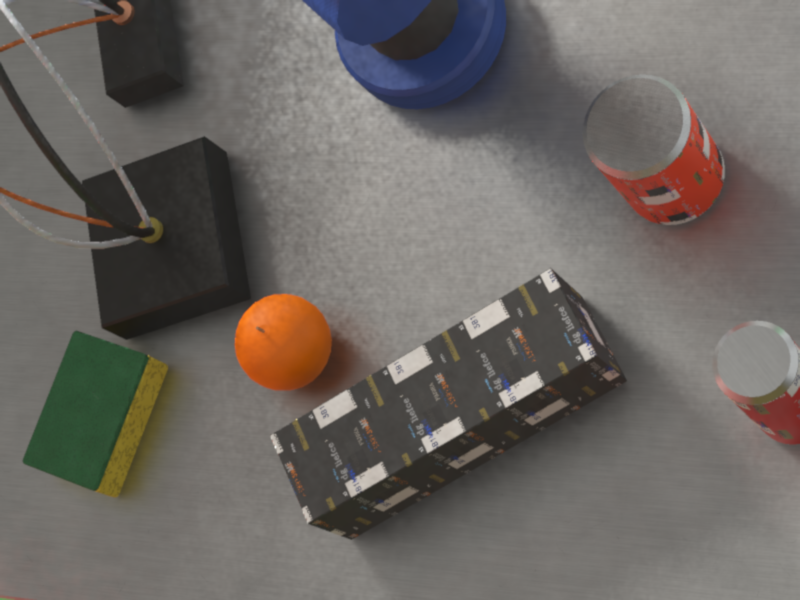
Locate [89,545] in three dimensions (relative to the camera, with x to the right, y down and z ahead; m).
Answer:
(-0.240, 0.190, 1.431)

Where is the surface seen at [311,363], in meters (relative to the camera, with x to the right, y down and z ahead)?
(-0.065, 0.046, 1.352)

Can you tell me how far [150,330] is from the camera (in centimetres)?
145.6

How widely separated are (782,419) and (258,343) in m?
0.389

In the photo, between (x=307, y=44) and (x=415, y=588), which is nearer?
(x=415, y=588)

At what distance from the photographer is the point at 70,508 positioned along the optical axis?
1447 mm

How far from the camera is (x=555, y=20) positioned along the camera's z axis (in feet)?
4.586

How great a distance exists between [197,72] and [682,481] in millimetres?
532

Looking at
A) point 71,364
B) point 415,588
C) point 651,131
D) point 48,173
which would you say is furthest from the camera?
point 48,173

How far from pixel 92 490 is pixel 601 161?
1.537 ft

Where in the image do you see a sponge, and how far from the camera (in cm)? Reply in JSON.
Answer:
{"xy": [95, 414], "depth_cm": 141.7}

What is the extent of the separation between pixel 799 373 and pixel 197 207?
510mm

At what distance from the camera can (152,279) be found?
56.06 inches

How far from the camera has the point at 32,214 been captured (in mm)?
1536

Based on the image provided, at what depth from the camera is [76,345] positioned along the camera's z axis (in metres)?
1.440

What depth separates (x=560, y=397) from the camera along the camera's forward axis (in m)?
1.273

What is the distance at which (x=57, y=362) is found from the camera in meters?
1.488

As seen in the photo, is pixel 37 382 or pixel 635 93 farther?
pixel 37 382
